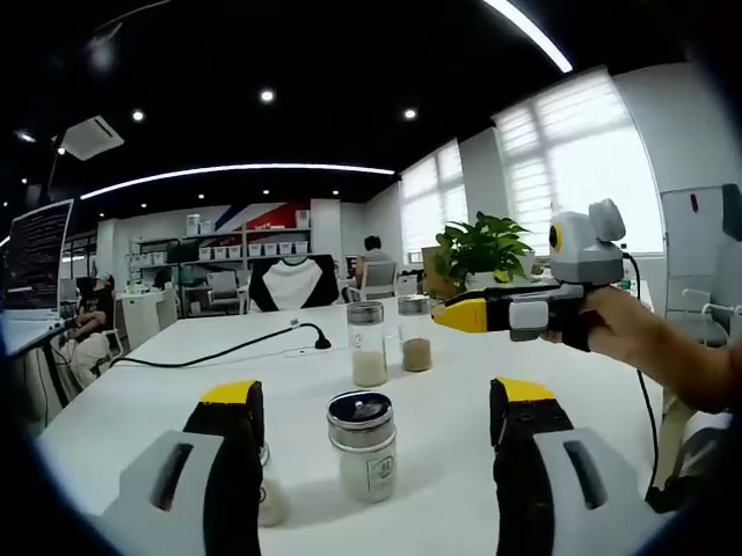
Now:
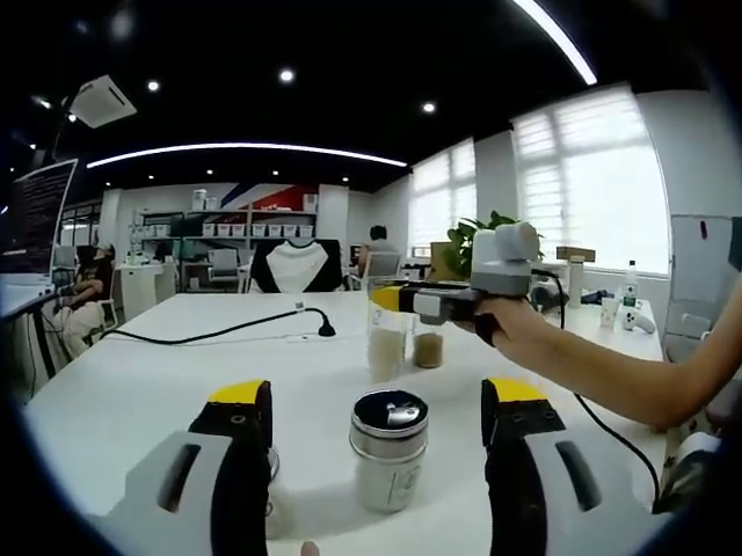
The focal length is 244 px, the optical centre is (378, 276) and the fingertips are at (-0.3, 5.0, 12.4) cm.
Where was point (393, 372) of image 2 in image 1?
[383, 377]
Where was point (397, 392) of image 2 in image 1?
[367, 392]
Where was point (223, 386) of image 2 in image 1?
[214, 387]
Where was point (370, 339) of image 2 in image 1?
[357, 349]
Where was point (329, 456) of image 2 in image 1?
[322, 455]
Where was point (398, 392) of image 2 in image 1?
[368, 392]
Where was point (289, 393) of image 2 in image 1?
[286, 402]
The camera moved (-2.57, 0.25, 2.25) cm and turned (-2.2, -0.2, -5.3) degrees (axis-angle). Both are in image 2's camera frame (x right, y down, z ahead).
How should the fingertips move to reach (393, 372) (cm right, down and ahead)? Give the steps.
Same point in image 1: (383, 377)
Lens distortion: too large to triangulate
Estimated depth ~ 31.6 cm
Right of the camera ~ 2.0 cm
Down from the camera ~ 13.3 cm
From the fingertips = (right, down, depth) - fingertips = (2.0, 13.3, 31.6) - (-0.3, 5.0, 12.4) = (2.3, 8.3, 19.2) cm
Between the fingers? no
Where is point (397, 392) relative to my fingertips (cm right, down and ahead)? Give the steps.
Same point in image 1: (367, 392)
Lens distortion: too large to triangulate
Estimated depth ~ 13.6 cm
Right of the camera ~ 1.1 cm
Down from the camera ~ 7.1 cm
From the fingertips = (right, down, depth) - fingertips = (1.1, 7.1, 13.6) - (-0.3, 5.0, 12.4) = (1.4, 2.1, 1.2) cm
Between the fingers? no
